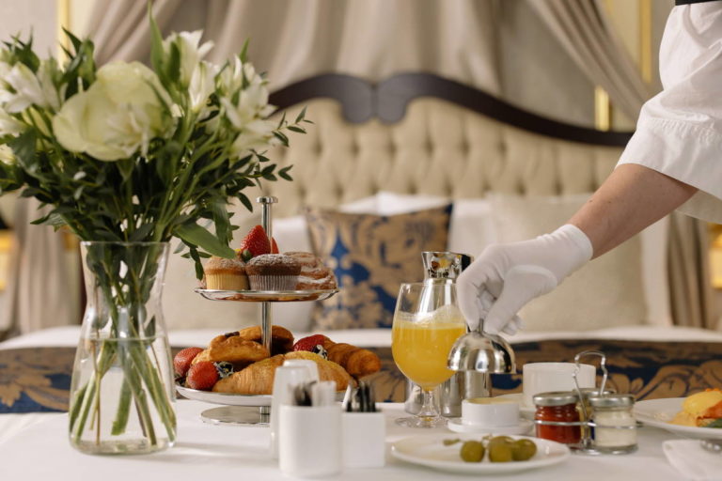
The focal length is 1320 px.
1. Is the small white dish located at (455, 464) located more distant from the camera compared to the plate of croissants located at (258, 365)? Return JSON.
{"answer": false}
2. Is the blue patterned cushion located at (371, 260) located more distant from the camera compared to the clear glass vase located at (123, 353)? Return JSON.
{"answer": true}
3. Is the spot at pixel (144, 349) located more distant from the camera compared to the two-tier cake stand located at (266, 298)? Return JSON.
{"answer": false}
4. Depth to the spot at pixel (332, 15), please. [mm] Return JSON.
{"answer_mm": 3831}
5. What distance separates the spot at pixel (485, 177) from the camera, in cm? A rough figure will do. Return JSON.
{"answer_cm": 365}
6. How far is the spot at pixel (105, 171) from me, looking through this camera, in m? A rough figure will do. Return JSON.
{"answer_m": 1.45}
